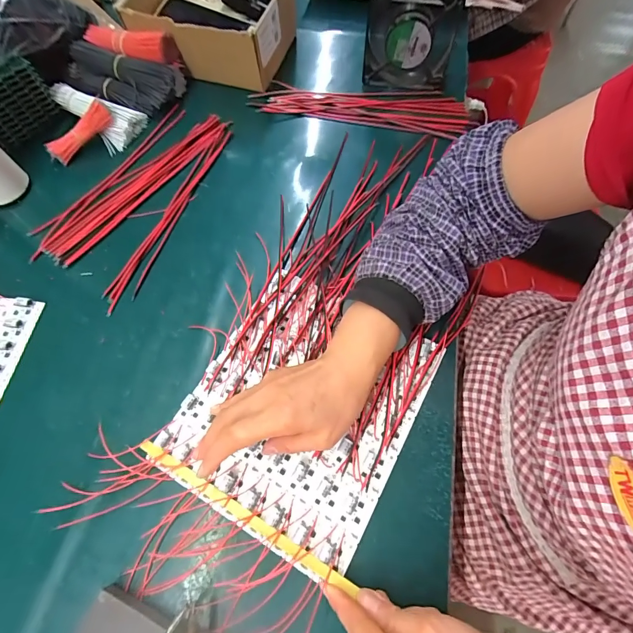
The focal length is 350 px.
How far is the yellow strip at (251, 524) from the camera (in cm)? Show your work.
Endpoints: (139, 446), (355, 596)
Physical size ≈ 22.6 cm
Apparent size = √((355 - 139)² + (596 - 446)²) = 263 px
Distance from the camera = focal length × physical size / apparent size = 350 × 22.6 / 263 = 30.1 cm
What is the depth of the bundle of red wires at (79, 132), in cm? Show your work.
Endpoints: (52, 158), (107, 107)
Physical size ≈ 10.2 cm
Apparent size = √((107 - 52)² + (158 - 107)²) = 75 px
Distance from the camera = focal length × physical size / apparent size = 350 × 10.2 / 75 = 47.6 cm
